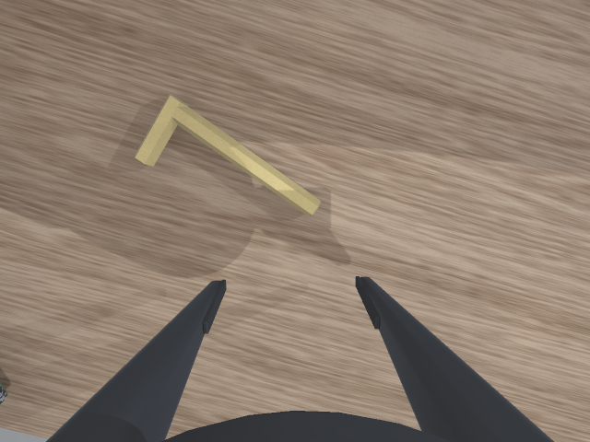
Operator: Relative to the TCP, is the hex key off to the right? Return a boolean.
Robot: false
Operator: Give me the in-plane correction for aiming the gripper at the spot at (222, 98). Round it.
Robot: left: 3 cm, up: 7 cm
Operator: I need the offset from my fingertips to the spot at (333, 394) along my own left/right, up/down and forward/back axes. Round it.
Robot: right: 2 cm, down: 7 cm, forward: 1 cm
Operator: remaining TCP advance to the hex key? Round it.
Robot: roughly 1 cm
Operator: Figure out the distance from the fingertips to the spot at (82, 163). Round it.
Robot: roughly 10 cm
